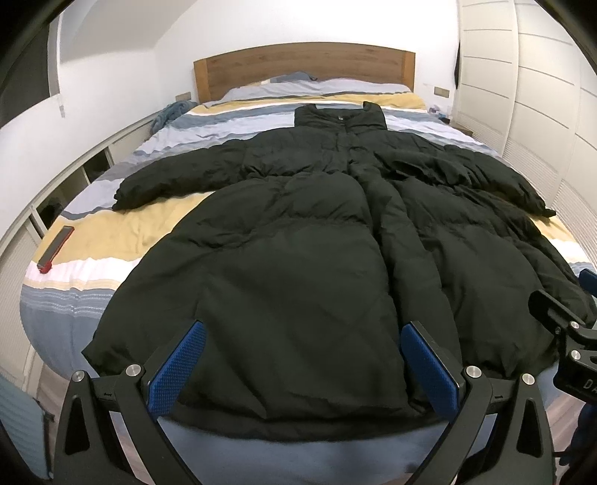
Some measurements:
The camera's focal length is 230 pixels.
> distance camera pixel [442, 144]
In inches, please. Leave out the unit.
24.3
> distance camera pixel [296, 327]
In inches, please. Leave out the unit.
6.0
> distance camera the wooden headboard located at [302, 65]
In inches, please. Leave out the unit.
53.8
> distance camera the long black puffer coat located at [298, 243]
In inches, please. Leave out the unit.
8.2
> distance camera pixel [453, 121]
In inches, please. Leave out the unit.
58.9
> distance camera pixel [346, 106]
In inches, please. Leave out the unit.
42.8
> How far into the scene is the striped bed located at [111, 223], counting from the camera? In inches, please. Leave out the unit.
15.2
